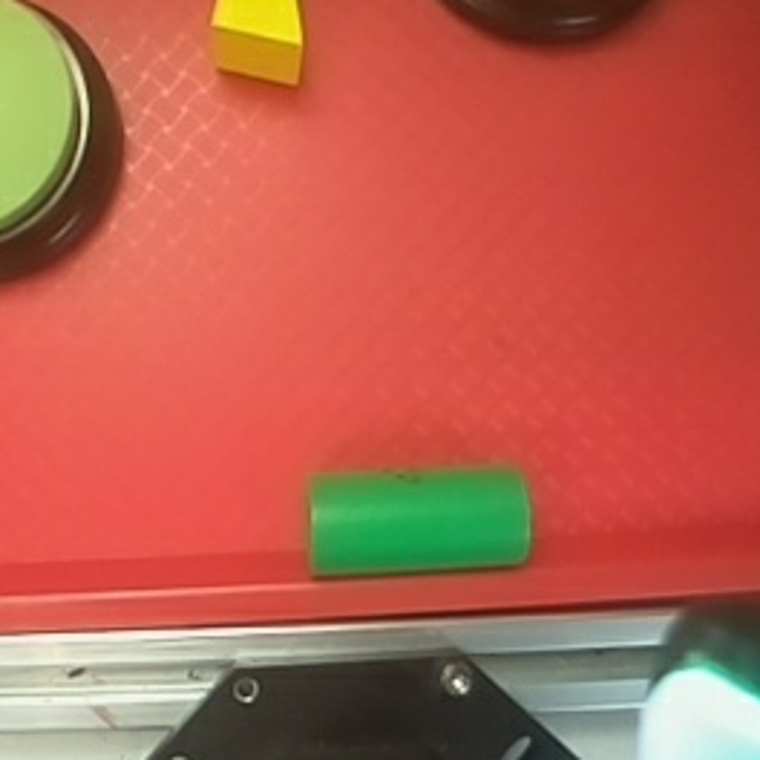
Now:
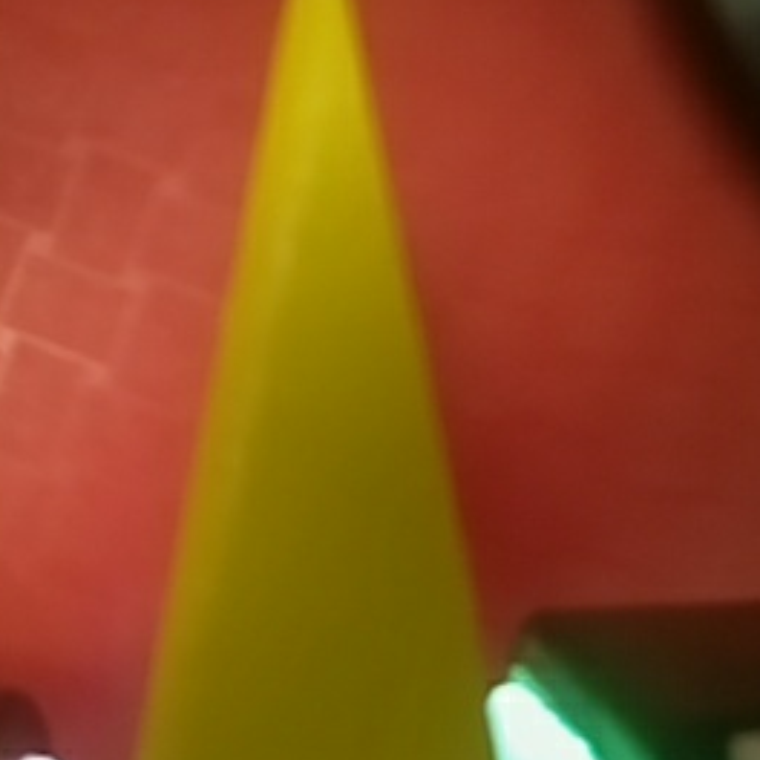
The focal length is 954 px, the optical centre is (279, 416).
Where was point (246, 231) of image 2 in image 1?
out of view
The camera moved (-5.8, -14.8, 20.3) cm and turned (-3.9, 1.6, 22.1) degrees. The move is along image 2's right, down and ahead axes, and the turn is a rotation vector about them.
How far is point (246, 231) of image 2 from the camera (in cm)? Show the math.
Same point in image 1: out of view, so can't triangulate
Depth by eye ≈ 7.5 cm
